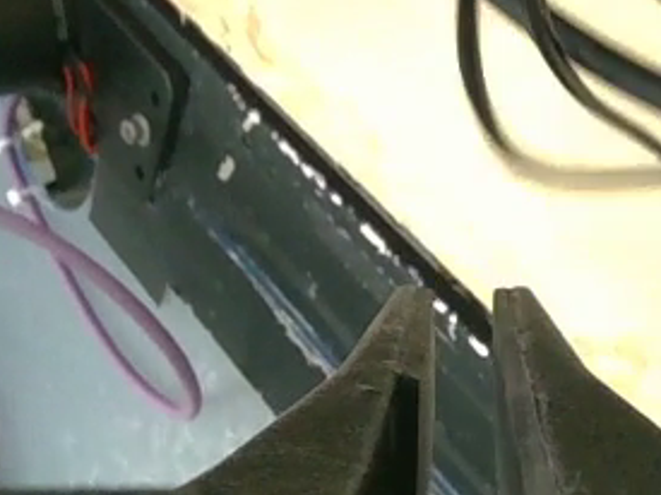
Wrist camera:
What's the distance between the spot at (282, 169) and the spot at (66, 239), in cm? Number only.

19.9

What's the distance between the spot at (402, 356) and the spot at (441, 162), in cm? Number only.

23.2

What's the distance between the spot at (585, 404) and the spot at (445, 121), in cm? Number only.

24.4

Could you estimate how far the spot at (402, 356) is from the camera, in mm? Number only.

113

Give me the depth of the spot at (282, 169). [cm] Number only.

40.4

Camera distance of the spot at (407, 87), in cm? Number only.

34.3

